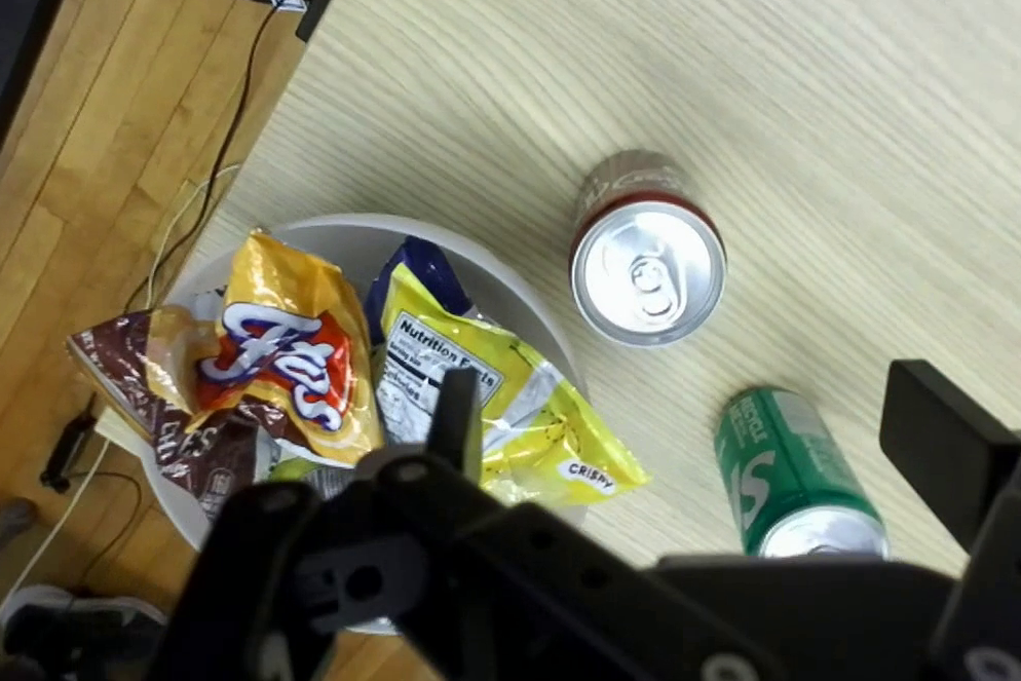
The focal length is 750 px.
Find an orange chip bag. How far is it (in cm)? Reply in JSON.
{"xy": [272, 362], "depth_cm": 28.4}
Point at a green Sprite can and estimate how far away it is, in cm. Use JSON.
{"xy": [802, 508], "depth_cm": 29.4}
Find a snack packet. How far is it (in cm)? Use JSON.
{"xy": [556, 459], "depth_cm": 30.3}
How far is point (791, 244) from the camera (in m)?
0.362
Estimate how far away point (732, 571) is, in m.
0.096
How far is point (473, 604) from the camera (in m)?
0.095
